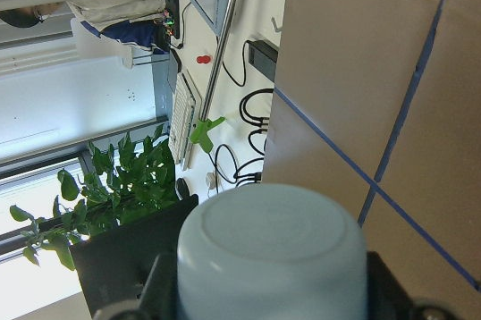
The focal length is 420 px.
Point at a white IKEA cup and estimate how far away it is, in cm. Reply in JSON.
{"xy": [271, 265], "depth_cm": 10.8}
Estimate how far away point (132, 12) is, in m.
1.494
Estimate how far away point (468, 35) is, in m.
0.371
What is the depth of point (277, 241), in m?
0.117
